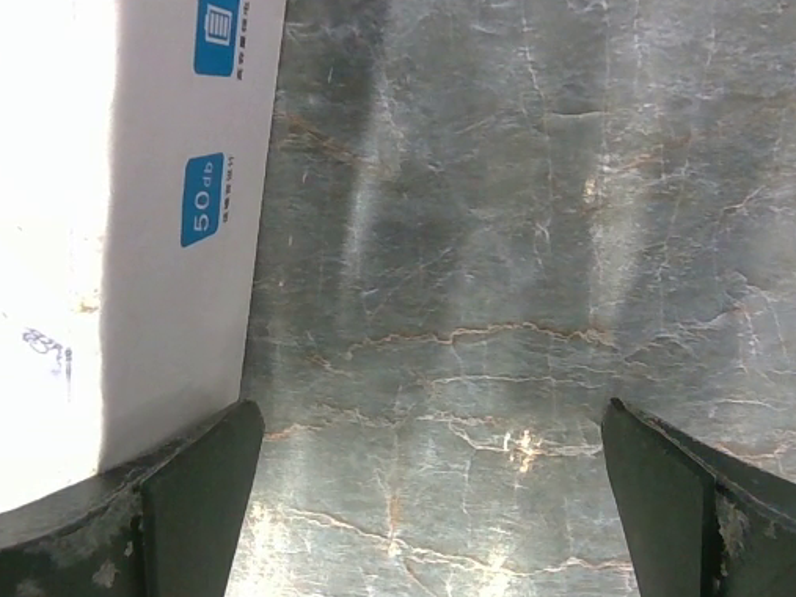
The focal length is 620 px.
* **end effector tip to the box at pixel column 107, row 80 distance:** 9.5 centimetres
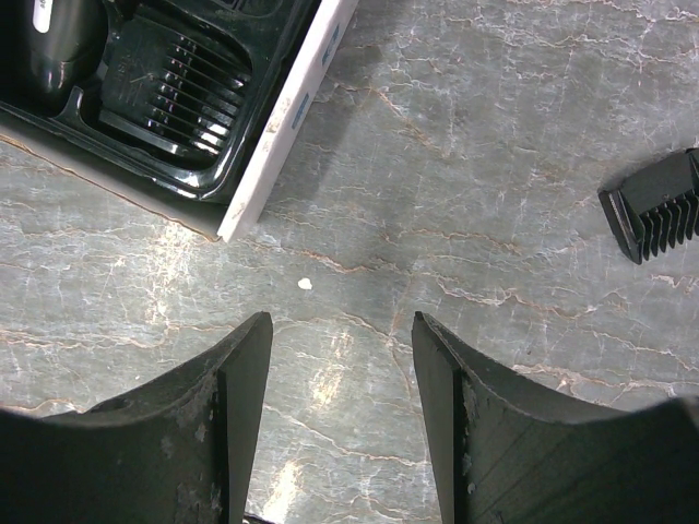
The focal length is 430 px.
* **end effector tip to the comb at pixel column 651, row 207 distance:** 17.5 centimetres
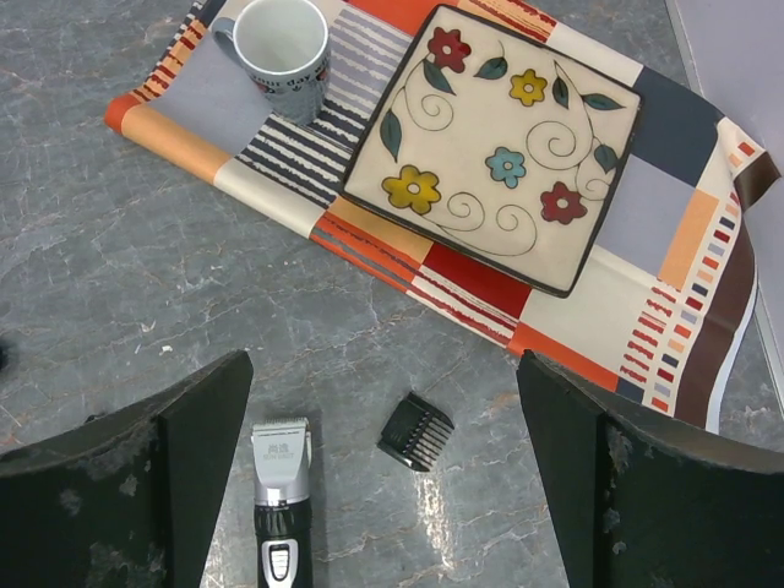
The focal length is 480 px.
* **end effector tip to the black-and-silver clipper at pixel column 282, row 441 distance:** 23.0 centimetres
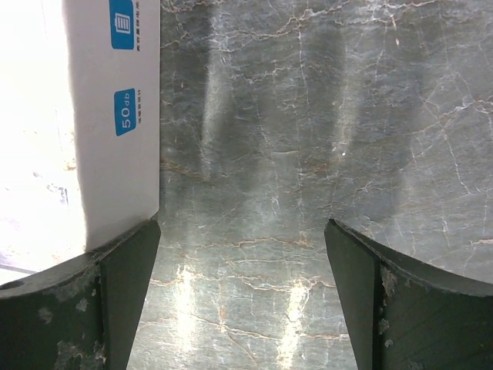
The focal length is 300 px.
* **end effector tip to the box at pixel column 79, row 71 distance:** 9.4 centimetres
